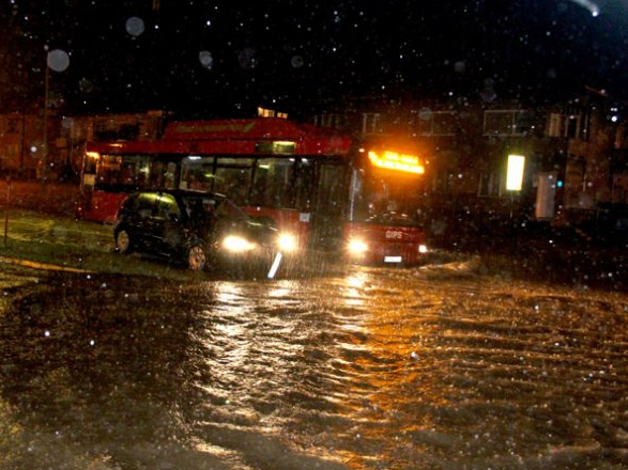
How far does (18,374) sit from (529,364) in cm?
537

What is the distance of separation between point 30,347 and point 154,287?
422cm

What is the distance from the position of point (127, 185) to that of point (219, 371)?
664 inches

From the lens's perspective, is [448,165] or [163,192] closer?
[163,192]

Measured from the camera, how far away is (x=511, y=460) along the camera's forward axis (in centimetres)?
455

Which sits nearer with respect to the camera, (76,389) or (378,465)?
(378,465)

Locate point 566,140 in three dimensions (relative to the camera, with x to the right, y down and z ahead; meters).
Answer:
(13.47, -5.05, 34.71)

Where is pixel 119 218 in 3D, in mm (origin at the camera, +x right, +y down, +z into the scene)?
(-4598, -392, 15059)

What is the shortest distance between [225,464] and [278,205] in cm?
1301

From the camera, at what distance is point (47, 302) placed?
8976mm

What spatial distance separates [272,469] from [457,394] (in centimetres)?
246

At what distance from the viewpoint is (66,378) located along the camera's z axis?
5.79 metres

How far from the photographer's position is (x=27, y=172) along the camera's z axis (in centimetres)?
5991

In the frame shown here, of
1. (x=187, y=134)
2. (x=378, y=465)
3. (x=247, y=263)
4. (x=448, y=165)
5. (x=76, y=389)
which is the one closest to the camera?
(x=378, y=465)

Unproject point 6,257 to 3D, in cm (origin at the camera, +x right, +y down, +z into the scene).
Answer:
(-602, 45, 1245)

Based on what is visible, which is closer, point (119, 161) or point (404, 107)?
point (119, 161)

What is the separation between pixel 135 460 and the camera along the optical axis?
419 cm

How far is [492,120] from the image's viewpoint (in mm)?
37056

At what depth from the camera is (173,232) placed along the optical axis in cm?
1353

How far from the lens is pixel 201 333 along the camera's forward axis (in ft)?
25.8

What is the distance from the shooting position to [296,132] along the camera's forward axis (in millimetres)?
16998

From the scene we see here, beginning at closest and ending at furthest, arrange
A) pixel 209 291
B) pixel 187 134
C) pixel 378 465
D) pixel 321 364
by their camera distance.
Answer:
pixel 378 465
pixel 321 364
pixel 209 291
pixel 187 134

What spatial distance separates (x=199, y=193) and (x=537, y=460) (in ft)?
35.5
